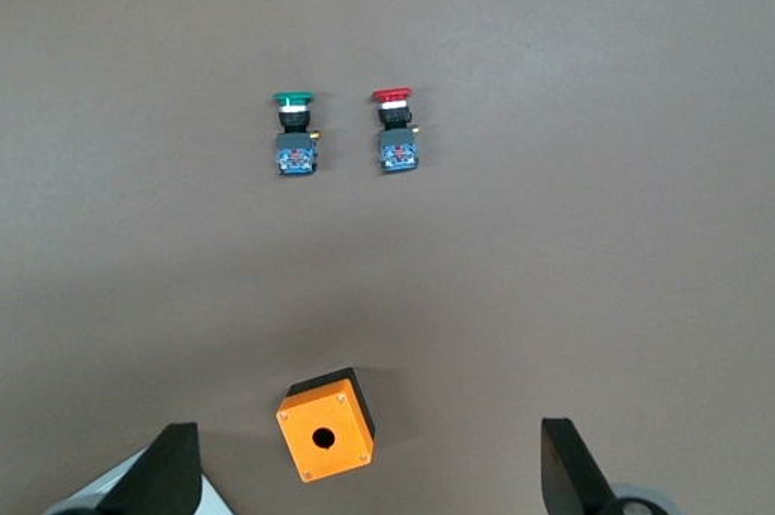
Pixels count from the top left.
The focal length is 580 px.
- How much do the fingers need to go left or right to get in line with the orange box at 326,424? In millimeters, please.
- Approximately 66mm left.
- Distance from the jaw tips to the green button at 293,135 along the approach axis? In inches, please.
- Approximately 15.8in.
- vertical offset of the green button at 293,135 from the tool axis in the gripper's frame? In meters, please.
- Shift 0.094m up.
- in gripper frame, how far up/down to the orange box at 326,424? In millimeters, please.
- Move 182mm down.
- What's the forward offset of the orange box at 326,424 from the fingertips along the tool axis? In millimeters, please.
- Still 376mm.
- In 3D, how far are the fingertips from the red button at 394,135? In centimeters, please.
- approx 41.0cm
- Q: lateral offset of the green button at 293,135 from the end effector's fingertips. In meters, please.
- Maybe 0.096m left.
